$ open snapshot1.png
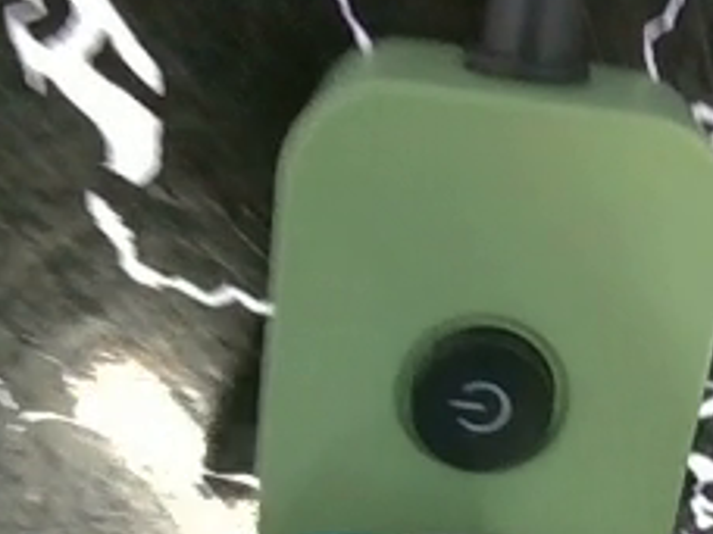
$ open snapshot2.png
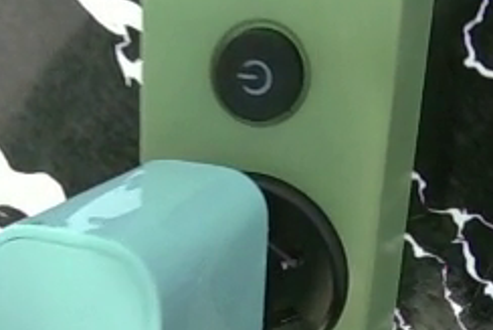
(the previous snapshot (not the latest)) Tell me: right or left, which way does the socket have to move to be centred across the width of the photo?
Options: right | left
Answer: left
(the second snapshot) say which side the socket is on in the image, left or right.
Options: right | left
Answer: right
